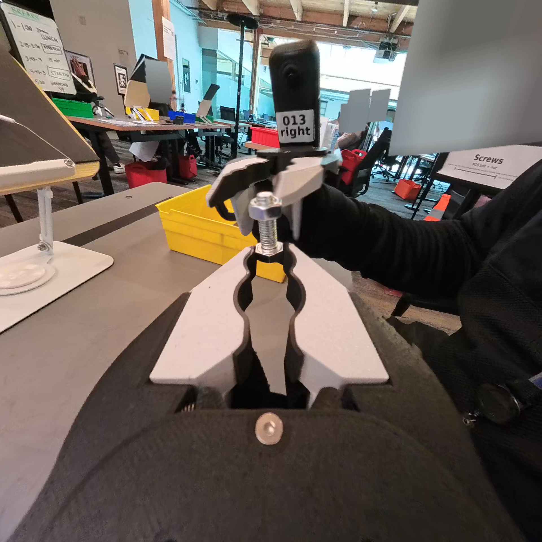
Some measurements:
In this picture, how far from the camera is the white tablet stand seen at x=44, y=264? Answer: about 40.2 centimetres
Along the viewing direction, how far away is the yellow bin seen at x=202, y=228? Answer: about 43.9 centimetres
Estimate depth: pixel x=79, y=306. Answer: about 34.6 centimetres
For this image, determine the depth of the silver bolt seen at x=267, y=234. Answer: about 12.4 centimetres
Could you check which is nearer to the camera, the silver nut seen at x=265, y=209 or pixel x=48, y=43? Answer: the silver nut seen at x=265, y=209
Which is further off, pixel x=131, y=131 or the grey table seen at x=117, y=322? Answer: pixel x=131, y=131
